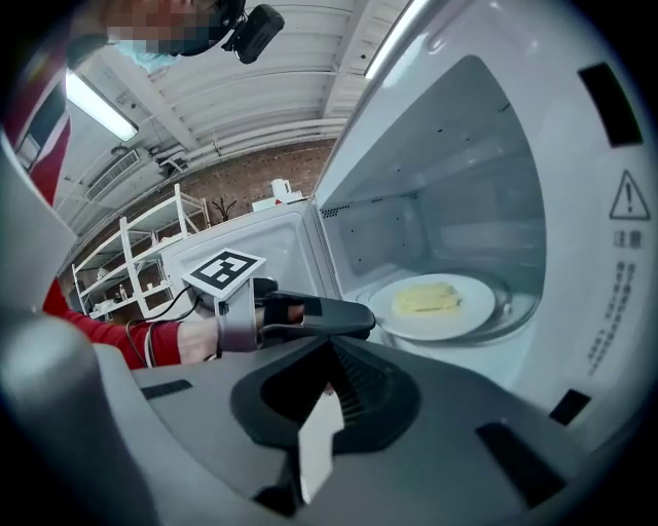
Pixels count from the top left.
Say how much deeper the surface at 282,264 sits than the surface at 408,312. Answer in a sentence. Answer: The surface at 282,264 is farther by 11.5cm.
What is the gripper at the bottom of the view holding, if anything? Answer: It seems to have a thin, flat white piece at its jaws, but it's unclear whether that is a held object or part of the gripper.
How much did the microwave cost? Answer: Can't tell from the photo.
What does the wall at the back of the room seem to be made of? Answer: The back wall seems to be made of brick.
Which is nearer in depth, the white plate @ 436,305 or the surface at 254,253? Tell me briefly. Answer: the white plate @ 436,305
